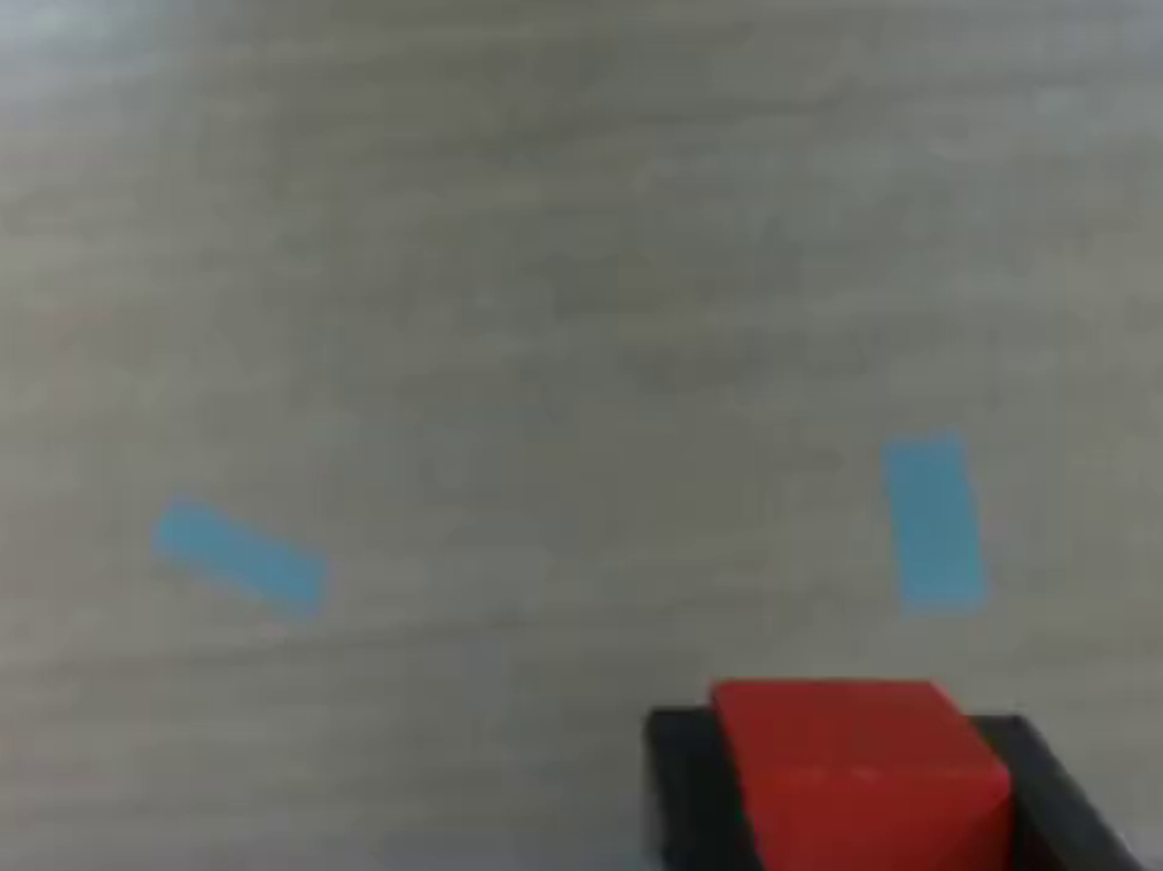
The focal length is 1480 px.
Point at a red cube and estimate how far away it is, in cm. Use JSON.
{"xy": [867, 774], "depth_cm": 13.5}
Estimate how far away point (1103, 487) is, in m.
0.198
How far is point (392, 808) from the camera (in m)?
0.206
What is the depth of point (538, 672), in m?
0.203
